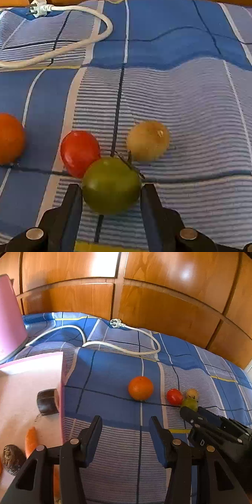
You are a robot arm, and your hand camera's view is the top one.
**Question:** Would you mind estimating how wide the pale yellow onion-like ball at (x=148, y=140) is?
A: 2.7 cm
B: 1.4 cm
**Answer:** A: 2.7 cm

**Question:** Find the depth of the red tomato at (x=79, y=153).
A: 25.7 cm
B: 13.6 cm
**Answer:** B: 13.6 cm

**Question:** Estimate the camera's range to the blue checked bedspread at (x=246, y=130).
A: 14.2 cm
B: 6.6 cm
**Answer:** A: 14.2 cm

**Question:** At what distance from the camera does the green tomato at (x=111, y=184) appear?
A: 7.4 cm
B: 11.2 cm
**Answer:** B: 11.2 cm

